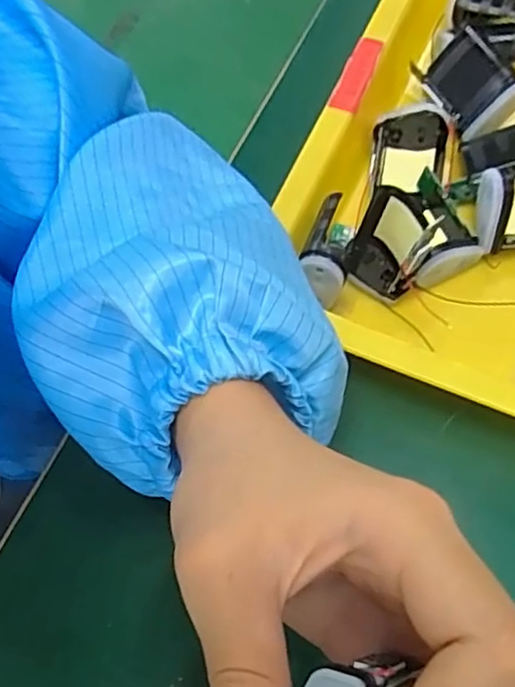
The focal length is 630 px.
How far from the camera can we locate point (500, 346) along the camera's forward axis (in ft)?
1.00

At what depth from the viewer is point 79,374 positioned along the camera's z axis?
0.22m

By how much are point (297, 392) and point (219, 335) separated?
0.03 metres

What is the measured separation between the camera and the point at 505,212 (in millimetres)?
315

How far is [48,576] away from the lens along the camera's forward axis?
0.856 feet

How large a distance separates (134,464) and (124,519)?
64 millimetres

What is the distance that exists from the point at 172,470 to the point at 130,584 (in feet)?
0.28

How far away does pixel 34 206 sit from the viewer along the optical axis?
0.898ft

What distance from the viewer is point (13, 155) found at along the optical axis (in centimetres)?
27.1

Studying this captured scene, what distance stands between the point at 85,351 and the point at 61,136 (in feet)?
0.31

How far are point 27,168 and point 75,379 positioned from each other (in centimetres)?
9.6

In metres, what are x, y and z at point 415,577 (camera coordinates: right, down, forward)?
(0.032, 0.048, 0.120)

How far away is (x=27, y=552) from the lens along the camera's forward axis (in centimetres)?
26.6

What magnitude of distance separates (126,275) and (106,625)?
148 millimetres

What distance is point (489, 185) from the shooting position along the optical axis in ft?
1.03

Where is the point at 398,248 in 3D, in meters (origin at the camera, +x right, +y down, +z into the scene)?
(0.067, -0.039, 0.319)

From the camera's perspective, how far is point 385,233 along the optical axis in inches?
12.55

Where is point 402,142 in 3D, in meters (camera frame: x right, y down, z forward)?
(0.074, -0.094, 0.358)
